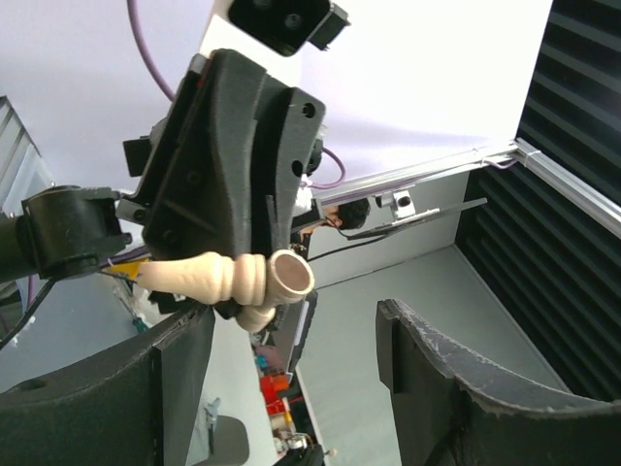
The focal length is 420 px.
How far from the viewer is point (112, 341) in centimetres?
74.6

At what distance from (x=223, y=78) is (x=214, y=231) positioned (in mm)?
69

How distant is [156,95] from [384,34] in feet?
1.267

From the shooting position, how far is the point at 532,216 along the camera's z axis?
3.027 meters

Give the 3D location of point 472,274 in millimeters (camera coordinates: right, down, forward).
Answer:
(1419, 362, 3612)

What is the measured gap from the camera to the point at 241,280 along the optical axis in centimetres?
13.2

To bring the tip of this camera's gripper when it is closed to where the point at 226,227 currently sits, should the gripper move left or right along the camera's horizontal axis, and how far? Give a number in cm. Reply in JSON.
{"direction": "left", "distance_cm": 2.9}

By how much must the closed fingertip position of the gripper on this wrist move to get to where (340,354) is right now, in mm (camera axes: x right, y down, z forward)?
(226, 882, 2953)

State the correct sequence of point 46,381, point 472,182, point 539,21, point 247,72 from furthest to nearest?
point 472,182 → point 539,21 → point 247,72 → point 46,381

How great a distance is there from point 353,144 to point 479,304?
300.2 cm

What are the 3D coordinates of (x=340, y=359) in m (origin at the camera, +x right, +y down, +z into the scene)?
(0.221, 0.938, 3.077)

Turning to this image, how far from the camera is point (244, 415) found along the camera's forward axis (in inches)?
100.64

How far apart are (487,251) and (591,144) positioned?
4.446 feet

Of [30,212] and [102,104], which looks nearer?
[30,212]

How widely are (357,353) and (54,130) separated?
109.11 inches

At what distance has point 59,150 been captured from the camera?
68.2 centimetres

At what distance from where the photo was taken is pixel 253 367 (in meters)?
2.821

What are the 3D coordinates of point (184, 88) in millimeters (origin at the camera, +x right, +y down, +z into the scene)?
(-61, -70, 203)

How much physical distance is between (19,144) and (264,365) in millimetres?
2559

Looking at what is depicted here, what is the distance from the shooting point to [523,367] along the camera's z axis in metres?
3.032

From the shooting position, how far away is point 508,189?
3091 millimetres

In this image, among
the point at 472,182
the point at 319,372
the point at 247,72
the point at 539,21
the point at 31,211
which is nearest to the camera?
the point at 247,72

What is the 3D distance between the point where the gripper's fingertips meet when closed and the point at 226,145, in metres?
0.078

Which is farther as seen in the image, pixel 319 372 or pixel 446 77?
pixel 319 372

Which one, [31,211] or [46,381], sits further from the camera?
[31,211]

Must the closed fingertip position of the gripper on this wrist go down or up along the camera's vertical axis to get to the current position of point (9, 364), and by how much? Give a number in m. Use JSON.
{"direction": "down", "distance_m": 0.113}

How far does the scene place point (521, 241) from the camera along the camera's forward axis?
3163 millimetres
